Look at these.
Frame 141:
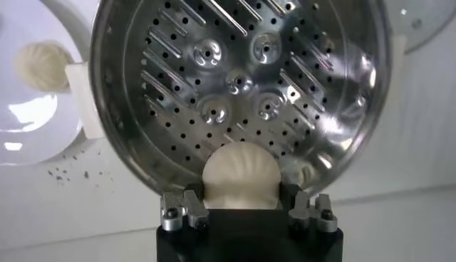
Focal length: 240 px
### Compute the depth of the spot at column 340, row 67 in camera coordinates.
About 29.7 cm.

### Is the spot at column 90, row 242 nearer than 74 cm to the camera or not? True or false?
True.

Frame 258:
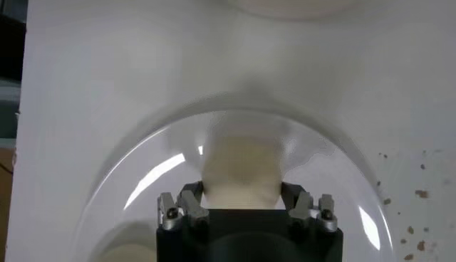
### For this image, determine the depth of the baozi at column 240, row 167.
23.3 cm.

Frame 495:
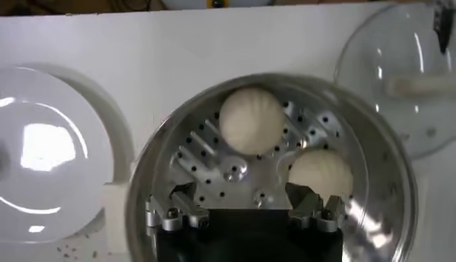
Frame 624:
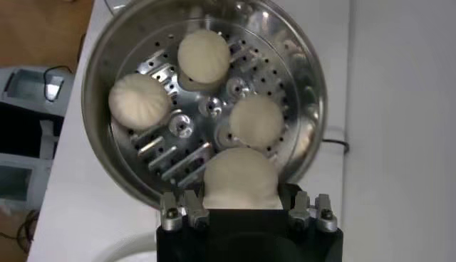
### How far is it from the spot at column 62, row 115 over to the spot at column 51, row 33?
Straight line: 58.6 cm.

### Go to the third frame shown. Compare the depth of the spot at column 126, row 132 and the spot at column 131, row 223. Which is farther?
The spot at column 126, row 132, it's more distant.

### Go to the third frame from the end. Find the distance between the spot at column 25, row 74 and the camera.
Estimated at 25.6 cm.

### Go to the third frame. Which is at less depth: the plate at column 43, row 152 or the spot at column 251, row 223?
That's the spot at column 251, row 223.

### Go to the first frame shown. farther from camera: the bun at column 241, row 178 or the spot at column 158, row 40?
The spot at column 158, row 40 is farther.

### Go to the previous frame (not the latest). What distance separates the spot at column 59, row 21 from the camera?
Depth: 40.2 cm.

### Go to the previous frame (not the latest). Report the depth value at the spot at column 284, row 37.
42.6 cm or so.

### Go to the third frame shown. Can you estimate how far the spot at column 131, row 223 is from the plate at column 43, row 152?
Roughly 31.7 cm in a straight line.

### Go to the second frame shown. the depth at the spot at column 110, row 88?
25.8 cm from the camera.

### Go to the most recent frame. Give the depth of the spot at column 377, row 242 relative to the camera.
40.5 cm, roughly.

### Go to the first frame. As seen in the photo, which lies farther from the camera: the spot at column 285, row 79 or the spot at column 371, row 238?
The more distant is the spot at column 371, row 238.

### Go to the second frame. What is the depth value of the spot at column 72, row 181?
Looks like 25.2 cm.

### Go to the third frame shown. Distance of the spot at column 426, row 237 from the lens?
About 49.2 cm.

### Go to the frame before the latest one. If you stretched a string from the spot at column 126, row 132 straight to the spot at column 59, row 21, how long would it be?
Roughly 22.0 cm.

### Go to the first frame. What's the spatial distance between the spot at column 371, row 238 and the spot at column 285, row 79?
The distance is about 36.6 cm.

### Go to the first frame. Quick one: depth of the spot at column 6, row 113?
Its depth is about 42.6 cm.

